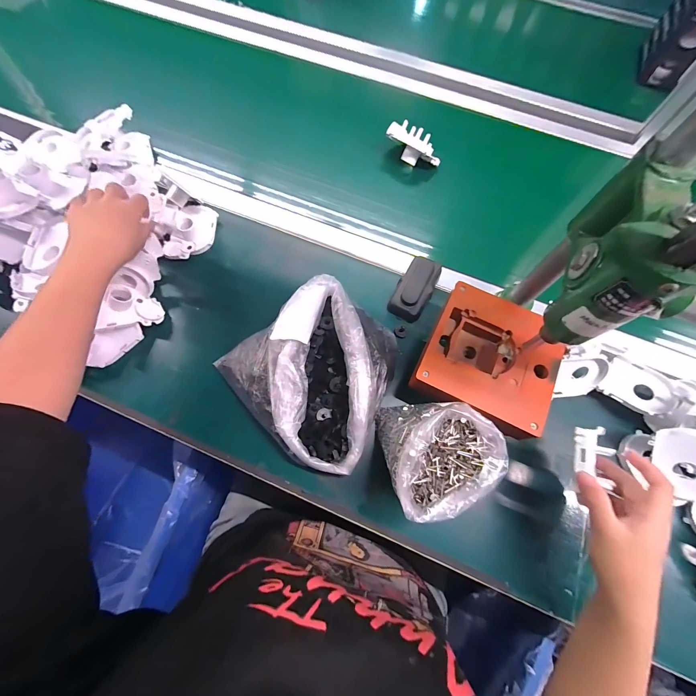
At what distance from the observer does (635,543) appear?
268 mm

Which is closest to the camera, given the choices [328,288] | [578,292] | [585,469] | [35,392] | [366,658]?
[366,658]

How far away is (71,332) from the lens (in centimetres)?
30.6

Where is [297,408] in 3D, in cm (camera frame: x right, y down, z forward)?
(-6.1, 7.2, 37.5)

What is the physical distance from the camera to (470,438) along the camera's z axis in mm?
328

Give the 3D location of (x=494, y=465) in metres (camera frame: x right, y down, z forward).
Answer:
(0.148, 0.119, 0.314)

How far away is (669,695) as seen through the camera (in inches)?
21.62

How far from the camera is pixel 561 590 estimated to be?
0.35 m

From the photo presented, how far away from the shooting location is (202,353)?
0.43m

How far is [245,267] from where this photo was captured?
1.612 ft

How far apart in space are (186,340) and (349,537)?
347mm

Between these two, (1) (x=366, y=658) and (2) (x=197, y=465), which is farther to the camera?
(2) (x=197, y=465)

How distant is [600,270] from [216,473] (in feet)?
2.02

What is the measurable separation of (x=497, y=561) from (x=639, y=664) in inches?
6.14

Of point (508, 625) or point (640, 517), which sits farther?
point (508, 625)

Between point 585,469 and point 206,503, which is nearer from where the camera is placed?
point 585,469

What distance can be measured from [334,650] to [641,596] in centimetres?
26.2

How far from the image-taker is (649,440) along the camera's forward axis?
1.241 ft

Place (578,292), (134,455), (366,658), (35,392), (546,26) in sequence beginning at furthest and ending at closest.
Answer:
1. (546,26)
2. (134,455)
3. (35,392)
4. (578,292)
5. (366,658)

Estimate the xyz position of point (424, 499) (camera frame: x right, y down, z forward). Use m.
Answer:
(0.077, 0.152, 0.313)

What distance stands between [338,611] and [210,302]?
410 millimetres

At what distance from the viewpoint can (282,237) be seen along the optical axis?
0.50 m

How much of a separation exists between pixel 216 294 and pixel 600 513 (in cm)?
52.9
